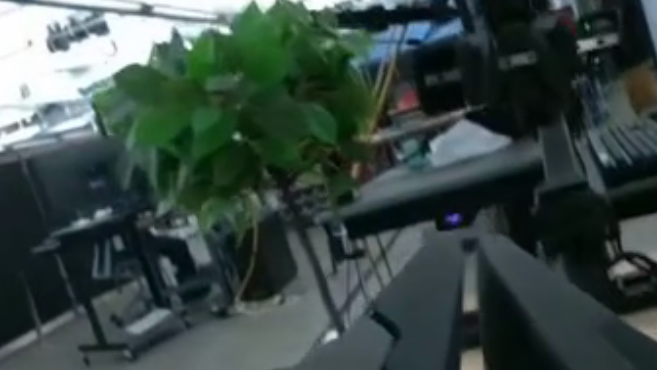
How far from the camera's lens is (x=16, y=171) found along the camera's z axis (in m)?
4.71

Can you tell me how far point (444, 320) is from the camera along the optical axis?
0.07 meters

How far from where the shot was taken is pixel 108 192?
4326 millimetres

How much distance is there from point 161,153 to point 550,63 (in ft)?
1.07

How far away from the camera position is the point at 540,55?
0.52 meters

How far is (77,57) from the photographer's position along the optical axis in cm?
451.7

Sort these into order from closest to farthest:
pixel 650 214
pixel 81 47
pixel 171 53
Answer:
pixel 171 53 < pixel 650 214 < pixel 81 47

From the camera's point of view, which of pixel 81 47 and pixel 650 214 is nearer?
pixel 650 214

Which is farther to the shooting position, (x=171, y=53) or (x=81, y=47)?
(x=81, y=47)

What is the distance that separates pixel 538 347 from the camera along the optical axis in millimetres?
68

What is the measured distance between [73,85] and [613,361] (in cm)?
488.5

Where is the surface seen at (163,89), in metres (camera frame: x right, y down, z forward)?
(-0.116, -0.069, 0.466)

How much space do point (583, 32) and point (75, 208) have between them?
14.191 feet

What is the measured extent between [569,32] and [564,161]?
20.5 centimetres

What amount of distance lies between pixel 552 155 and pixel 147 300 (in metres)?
4.00

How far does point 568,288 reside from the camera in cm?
7.9

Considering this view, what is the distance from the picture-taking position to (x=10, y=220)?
468.1cm

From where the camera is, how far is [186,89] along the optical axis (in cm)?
47.1

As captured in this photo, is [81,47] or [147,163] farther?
[81,47]

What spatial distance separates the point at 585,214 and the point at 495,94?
0.770 feet

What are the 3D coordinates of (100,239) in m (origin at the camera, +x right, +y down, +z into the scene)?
(-1.399, 0.333, 4.175)

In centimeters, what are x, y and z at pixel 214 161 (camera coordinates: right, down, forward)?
(-8.8, -1.9, 51.2)

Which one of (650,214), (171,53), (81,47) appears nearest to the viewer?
(171,53)
